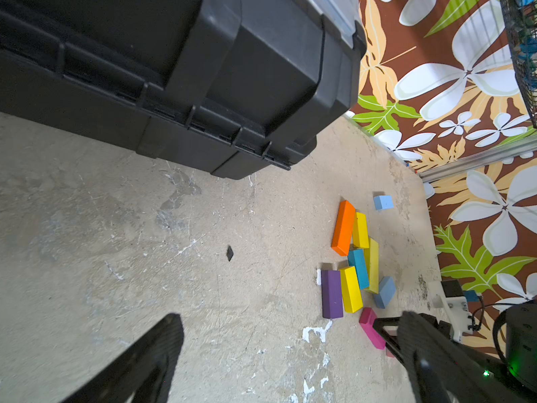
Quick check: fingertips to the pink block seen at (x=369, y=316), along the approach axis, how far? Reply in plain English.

It's 7.3 in.

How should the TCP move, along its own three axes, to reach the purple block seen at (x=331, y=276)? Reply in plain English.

It's 2.1 in right, 6.1 in down and 7.2 in forward.

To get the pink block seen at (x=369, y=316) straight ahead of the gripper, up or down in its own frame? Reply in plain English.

For pointing at the pink block seen at (x=369, y=316), the required vertical shift in the gripper's own frame is down.

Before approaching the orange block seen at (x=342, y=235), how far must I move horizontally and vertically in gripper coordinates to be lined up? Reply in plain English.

Move 3.1 in right and 5.2 in down.

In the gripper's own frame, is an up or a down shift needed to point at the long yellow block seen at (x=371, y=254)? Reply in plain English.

Go down.

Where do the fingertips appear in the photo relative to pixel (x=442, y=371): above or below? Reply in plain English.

The fingertips appear above pixel (x=442, y=371) in the photo.

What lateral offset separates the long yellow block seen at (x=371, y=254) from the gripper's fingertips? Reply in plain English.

Around 5.6 in right.

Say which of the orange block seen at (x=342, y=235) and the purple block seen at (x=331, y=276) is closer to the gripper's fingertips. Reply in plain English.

Should be the purple block.

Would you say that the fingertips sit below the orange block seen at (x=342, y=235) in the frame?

Yes.

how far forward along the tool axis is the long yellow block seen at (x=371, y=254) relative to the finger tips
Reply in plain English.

Around 10.5 in forward.

